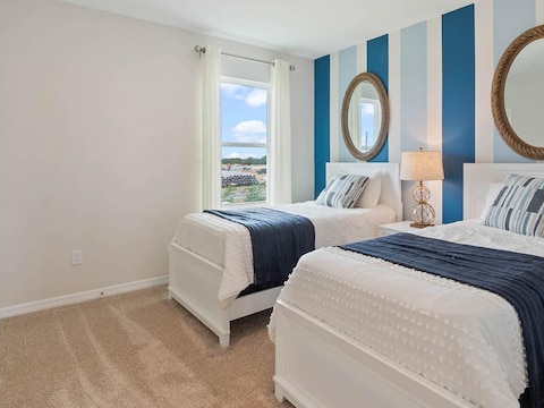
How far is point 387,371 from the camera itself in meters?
1.32

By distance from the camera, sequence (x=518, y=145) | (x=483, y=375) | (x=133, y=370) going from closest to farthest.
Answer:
(x=483, y=375)
(x=133, y=370)
(x=518, y=145)

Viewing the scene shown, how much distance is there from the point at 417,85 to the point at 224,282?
2556 mm

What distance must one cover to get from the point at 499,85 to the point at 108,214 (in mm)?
3469

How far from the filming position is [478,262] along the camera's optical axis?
64.6 inches

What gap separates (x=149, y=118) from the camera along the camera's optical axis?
3646mm

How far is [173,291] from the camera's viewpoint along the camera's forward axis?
3.24 meters

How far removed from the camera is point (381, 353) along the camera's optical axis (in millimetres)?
1381

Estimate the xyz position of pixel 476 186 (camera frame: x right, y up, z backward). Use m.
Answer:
(1.69, 0.15, -2.98)

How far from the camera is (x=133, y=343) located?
2.55 meters

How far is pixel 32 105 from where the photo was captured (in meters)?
3.14

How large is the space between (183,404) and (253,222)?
4.18ft

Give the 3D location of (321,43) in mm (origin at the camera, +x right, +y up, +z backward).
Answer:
(551, 1771, -4119)

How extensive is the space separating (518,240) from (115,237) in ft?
10.5

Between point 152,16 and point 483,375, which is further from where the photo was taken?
point 152,16

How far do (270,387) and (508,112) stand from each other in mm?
2604

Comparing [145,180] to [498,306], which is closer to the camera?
[498,306]

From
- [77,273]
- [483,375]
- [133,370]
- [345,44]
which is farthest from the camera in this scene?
[345,44]

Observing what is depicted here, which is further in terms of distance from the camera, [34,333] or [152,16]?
[152,16]

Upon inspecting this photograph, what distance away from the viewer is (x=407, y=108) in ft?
11.8

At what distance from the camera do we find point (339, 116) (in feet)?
14.4

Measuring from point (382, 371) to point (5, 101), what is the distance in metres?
3.28

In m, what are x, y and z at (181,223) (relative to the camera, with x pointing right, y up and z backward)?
(-0.75, -0.17, -3.23)
